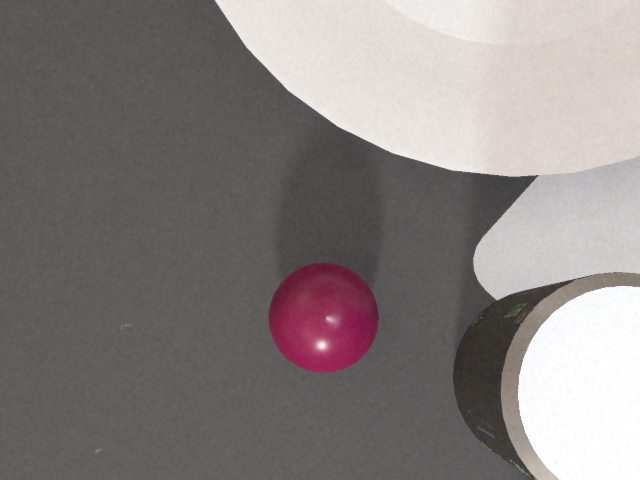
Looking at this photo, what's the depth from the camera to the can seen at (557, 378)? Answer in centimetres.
29.9
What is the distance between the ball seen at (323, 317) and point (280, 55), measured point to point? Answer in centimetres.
9.9
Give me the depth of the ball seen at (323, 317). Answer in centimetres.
38.2
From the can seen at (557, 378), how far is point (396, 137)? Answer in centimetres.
13.4
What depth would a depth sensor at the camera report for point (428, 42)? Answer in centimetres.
42.5
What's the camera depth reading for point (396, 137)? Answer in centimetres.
40.4
